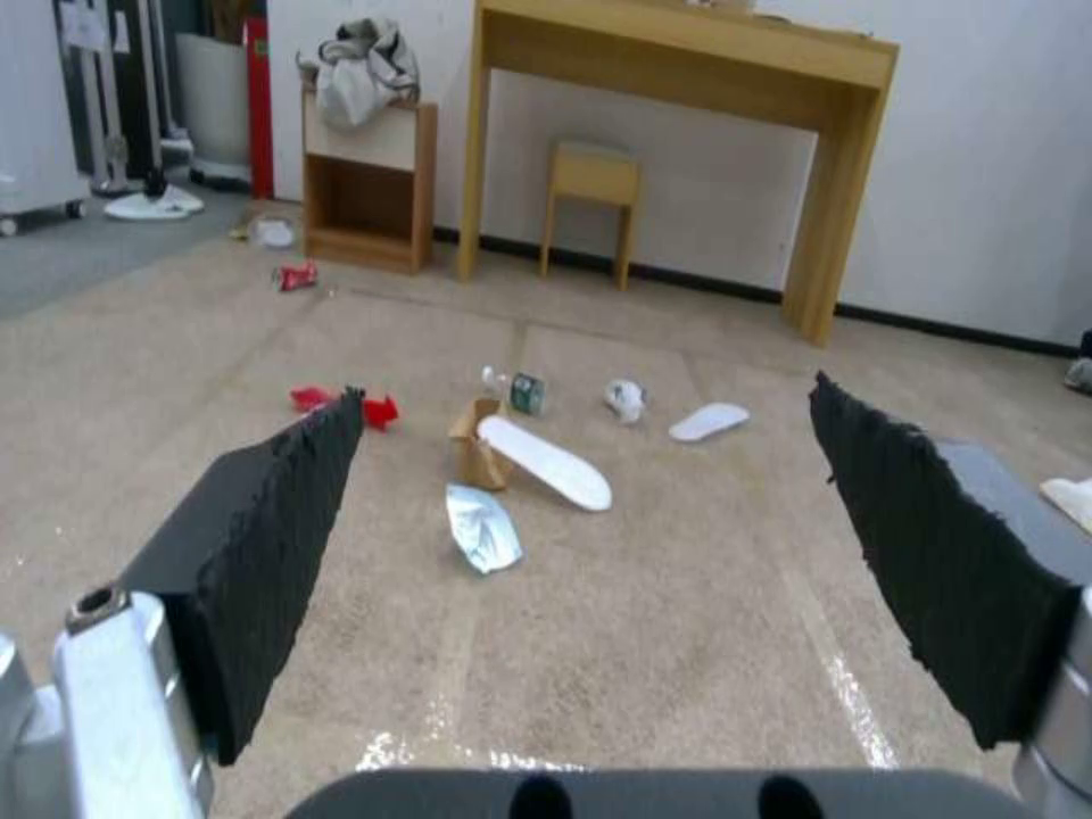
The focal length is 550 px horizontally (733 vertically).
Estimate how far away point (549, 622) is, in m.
0.79
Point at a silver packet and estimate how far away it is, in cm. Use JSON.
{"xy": [484, 528], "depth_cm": 88.5}
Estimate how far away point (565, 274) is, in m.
2.29
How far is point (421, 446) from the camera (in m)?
1.11
